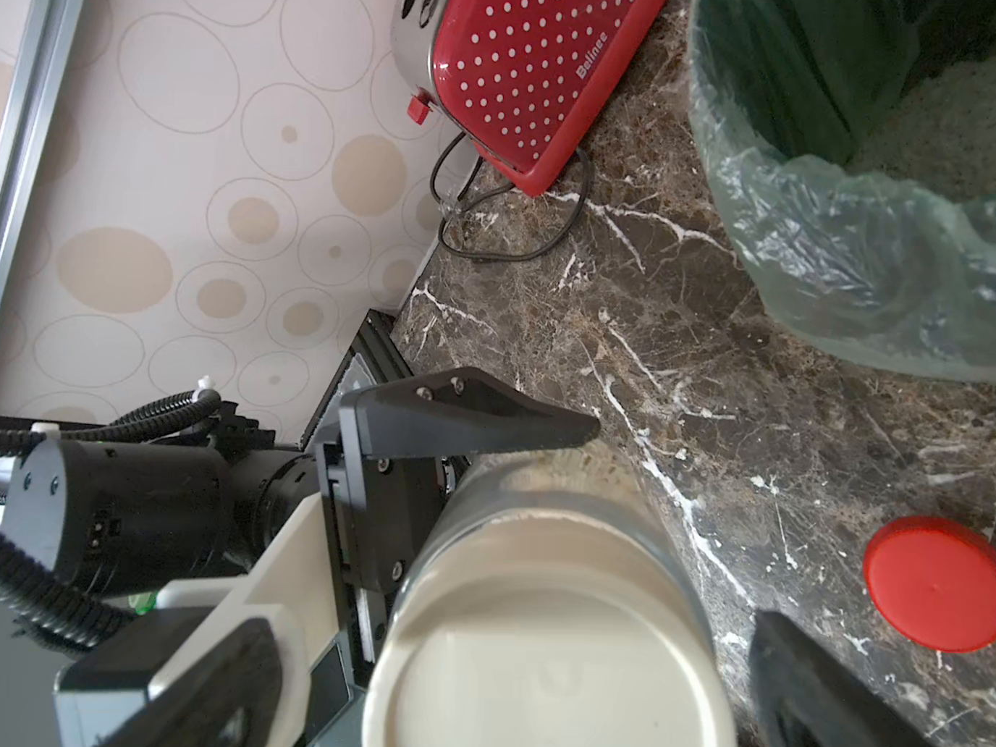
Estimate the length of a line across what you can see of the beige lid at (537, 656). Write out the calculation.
Actual size ≈ 6.7 cm
Edge pixels: (381, 656), (712, 656)
Apparent size = 712 - 381 = 331 px
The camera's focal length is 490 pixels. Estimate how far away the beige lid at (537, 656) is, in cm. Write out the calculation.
Depth = focal length * actual size / apparent size = 490 * 6.7 / 331 = 9.9 cm
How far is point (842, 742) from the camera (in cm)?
6.8
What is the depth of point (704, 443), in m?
0.413
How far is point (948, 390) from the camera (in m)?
0.318
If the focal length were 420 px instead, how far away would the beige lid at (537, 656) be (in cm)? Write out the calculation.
Depth = focal length * actual size / apparent size = 420 * 6.7 / 331 = 8.5 cm
